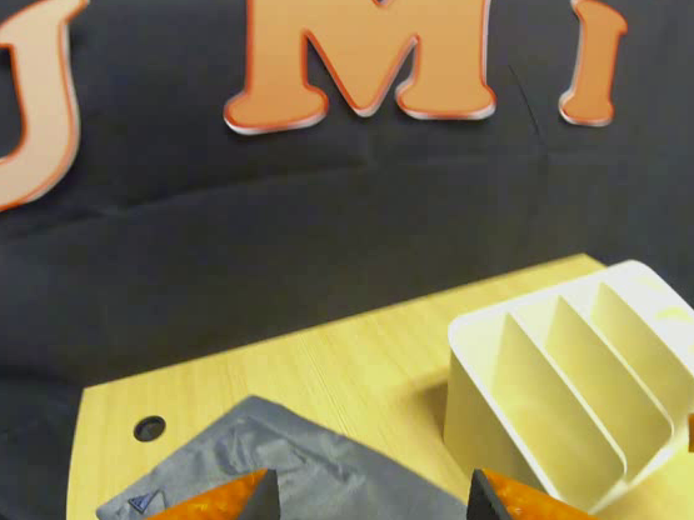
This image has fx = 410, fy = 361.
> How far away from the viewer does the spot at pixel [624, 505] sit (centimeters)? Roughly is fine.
30 centimeters.
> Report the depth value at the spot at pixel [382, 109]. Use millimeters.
511 millimeters.
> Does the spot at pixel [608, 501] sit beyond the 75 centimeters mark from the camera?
No.
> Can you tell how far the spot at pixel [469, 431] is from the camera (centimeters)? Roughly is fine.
36 centimeters.
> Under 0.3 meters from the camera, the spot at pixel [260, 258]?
No.
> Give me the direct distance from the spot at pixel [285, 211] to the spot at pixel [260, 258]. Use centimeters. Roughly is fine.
9 centimeters.
